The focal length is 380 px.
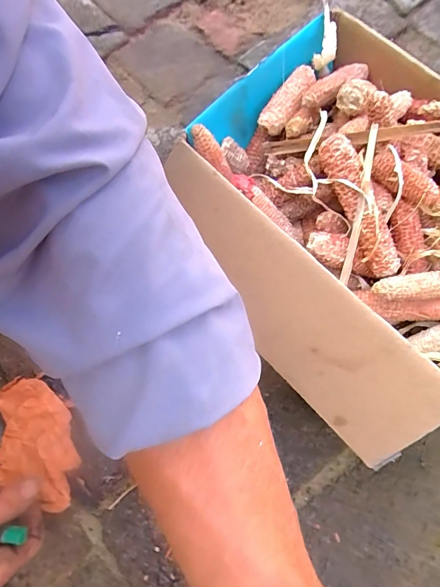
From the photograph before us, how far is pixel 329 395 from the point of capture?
1.164 feet

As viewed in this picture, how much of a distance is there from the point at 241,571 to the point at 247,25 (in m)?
0.701

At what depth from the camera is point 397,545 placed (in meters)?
0.400

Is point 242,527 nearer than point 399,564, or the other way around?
point 242,527

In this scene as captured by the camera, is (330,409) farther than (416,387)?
Yes

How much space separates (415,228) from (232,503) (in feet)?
1.080

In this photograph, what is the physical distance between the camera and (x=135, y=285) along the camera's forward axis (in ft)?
0.432

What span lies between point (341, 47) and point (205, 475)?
1.504ft

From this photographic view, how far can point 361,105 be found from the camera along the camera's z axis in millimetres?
355

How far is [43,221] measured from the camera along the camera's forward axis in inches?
5.34

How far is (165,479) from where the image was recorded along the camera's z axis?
141 mm

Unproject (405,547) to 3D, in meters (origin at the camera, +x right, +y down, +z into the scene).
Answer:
(0.193, 0.265, 0.400)

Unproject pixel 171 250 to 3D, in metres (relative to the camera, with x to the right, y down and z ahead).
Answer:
(-0.018, -0.016, 0.140)

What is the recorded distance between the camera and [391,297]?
353mm

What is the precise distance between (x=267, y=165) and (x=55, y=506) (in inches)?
16.59

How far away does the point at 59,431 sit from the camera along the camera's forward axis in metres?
0.429

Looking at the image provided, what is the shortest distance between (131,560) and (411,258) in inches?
16.61

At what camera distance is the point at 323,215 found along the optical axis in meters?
0.386

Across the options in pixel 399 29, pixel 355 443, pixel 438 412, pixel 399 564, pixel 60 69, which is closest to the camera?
pixel 60 69

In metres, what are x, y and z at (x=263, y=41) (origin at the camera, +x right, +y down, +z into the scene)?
(0.066, -0.386, 0.587)

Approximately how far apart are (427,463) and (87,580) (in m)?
0.385

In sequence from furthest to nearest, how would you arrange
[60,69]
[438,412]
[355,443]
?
[355,443], [438,412], [60,69]

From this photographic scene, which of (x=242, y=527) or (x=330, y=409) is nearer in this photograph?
(x=242, y=527)
